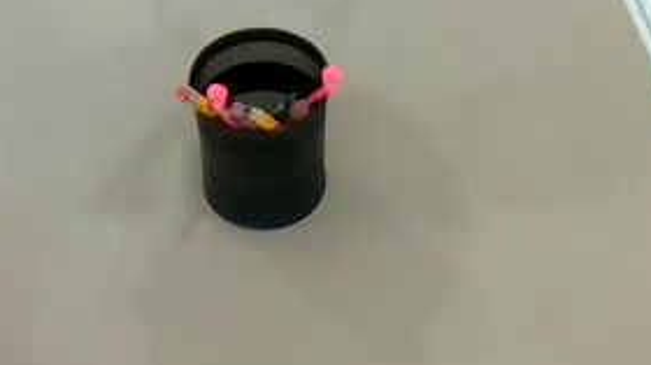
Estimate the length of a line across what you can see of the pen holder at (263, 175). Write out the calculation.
True size: about 12.3 cm
Opposite edges: (254, 31), (265, 228)
Size in the image = sqrt((265 - 254)^2 + (228 - 31)^2) = 197 px
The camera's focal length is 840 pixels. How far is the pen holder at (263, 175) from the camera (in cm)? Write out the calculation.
Depth = focal length * true size / size in the image = 840 * 12.3 / 197 = 52.4 cm
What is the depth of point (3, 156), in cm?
59.1
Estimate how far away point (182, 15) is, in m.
0.647
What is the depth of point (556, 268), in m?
0.507
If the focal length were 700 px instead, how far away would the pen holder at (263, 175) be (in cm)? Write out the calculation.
Depth = focal length * true size / size in the image = 700 * 12.3 / 197 = 43.7 cm
